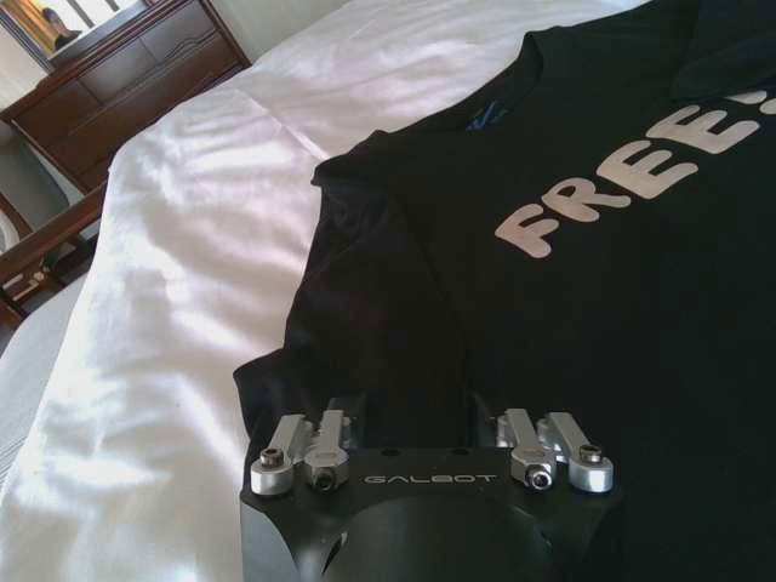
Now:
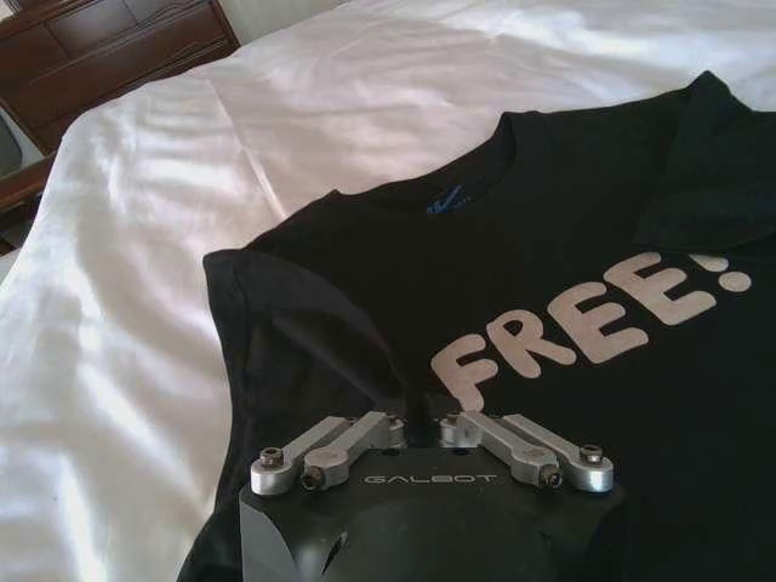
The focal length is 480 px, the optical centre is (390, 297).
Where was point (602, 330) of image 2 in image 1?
[651, 172]
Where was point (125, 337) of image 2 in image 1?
[209, 284]
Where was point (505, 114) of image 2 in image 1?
[528, 34]
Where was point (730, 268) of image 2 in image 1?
[770, 97]
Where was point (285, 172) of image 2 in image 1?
[327, 133]
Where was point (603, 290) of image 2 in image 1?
[647, 144]
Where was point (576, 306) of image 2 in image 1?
[624, 161]
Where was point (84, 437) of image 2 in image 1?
[191, 359]
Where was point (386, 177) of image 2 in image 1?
[421, 114]
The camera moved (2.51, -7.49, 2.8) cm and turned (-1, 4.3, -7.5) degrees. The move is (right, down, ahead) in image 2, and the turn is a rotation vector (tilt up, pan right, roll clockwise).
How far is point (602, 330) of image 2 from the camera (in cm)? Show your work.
Same point in image 1: (651, 172)
Lens distortion: small
With the camera's turn undone = (651, 172) rotated by (1, -4.3, 7.5) degrees = (621, 200)
Shift in y = 200 − 330 = -130 px
Pixels from centre = 200 − 297 = -97 px
Depth = (focal length × move down − pixels from centre × move ahead) ÷ shift = (480 × (-7.49) − (-97) × 2.8) ÷ (-130) = (-3595.2 − (-271.6)) ÷ (-130) = -3323.6 ÷ (-130) = 25.6 cm
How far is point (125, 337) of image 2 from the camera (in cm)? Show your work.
Same point in image 1: (209, 284)
Lens distortion: small
With the camera's turn undone = (209, 284) rotated by (1, -4.3, 7.5) degrees = (170, 248)
Shift in y = 248 − 337 = -89 px
Pixels from centre = 248 − 297 = -49 px
Depth = (focal length × move down − pixels from centre × move ahead) ÷ shift = (480 × (-7.49) − (-49) × 2.8) ÷ (-89) = (-3595.2 − (-137.2)) ÷ (-89) = -3458 ÷ (-89) = 38.9 cm
